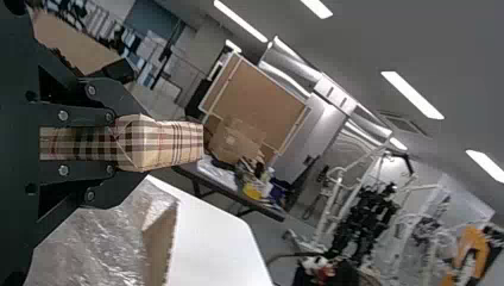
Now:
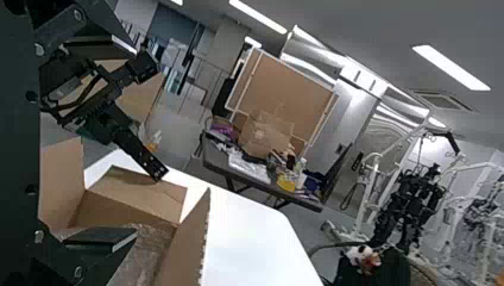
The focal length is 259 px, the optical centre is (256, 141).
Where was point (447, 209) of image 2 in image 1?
[399, 224]
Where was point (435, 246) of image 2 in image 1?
[386, 258]
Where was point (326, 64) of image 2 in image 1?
[302, 77]
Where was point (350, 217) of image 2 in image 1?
[311, 226]
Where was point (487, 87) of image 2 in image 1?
[442, 116]
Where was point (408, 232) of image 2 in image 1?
[362, 245]
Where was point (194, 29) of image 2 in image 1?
[175, 25]
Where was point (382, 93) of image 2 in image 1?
[351, 110]
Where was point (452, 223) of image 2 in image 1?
[402, 238]
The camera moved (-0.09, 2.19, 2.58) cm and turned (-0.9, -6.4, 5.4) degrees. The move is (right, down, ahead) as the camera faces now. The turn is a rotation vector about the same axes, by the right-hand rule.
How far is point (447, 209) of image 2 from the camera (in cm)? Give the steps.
In image 1: (399, 224)
Lens distortion: small
Corrected for the turn = (399, 224) rotated by (0.9, 6.4, -5.4) degrees = (446, 209)
Disparity in x = 446 - 447 = -1 px, too small to triangulate
Estimated depth ≈ 425.4 cm
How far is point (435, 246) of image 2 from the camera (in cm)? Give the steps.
In image 1: (386, 258)
Lens distortion: small
Corrected for the turn = (386, 258) rotated by (0.9, 6.4, -5.4) degrees = (435, 246)
Disparity in x = 435 - 435 = 0 px, too small to triangulate
Estimated depth ≈ 430.0 cm
